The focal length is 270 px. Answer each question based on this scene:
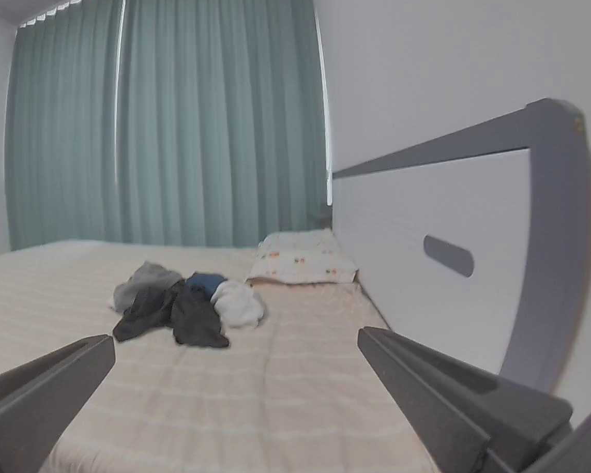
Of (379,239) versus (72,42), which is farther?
(72,42)

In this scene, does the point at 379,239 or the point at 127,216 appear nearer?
the point at 379,239

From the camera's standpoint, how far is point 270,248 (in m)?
1.241

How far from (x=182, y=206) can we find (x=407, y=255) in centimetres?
174.2

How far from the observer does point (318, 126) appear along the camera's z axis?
6.114 feet

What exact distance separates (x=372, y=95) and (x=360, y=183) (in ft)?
1.010

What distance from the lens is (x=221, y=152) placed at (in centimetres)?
185.3

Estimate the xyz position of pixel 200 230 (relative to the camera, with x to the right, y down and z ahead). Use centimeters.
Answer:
(-71.9, -3.5, 195.4)

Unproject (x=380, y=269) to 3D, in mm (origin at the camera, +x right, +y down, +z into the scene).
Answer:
(240, 94, 763)

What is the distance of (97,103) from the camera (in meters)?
1.704

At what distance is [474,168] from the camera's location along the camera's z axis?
1.156 feet

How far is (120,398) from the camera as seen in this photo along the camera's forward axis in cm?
39.0

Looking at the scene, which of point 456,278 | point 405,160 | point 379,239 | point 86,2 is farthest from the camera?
point 86,2

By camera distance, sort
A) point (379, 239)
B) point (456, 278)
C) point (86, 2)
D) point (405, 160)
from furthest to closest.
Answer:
point (86, 2), point (379, 239), point (405, 160), point (456, 278)

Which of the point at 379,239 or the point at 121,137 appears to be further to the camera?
the point at 121,137

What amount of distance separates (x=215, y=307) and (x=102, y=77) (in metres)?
2.316

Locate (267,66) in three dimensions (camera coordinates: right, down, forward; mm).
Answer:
(-162, -1251, 1751)

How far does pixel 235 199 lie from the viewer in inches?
75.78

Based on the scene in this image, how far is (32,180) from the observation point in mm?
1786

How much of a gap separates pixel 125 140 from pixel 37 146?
112.2 cm

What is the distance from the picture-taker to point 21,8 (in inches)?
46.69

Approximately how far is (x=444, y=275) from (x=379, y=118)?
0.505 meters

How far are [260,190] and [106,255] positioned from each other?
1.151 metres
